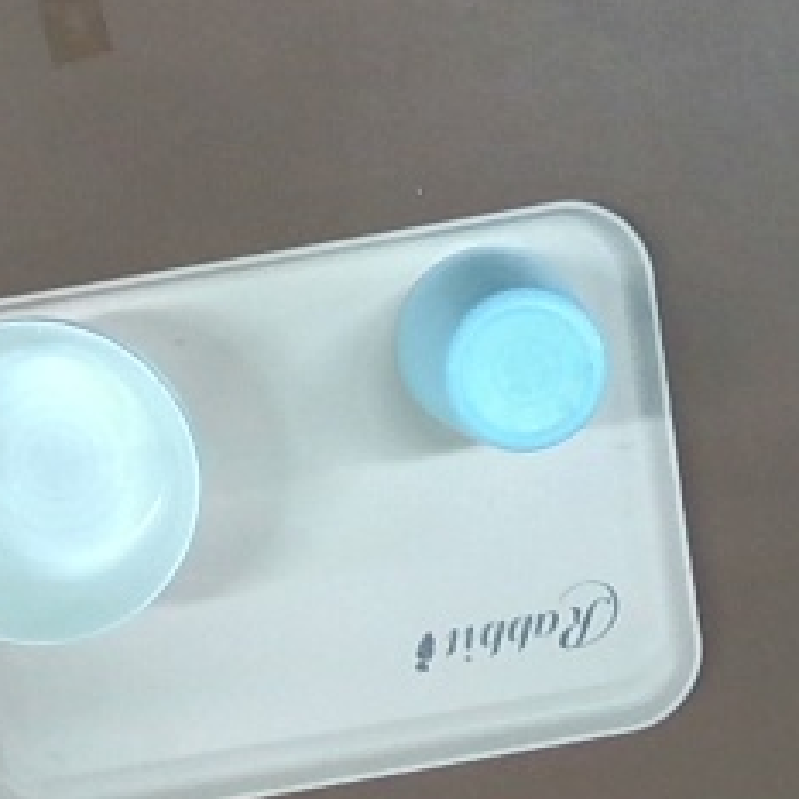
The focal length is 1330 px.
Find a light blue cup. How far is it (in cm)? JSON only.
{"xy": [502, 354], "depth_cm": 44.1}
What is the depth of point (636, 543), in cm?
54.6
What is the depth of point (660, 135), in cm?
52.4
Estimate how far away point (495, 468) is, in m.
0.54
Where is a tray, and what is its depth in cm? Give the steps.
Position in the image: (396, 601)
Opposite edges: (255, 259), (345, 779)
Size in the image = √((345 - 255)² + (779 - 259)²) = 528 px
True size ≈ 22.1 cm
Distance = focal length × true size / size in the image = 1330 × 22.1 / 528 = 55.7 cm
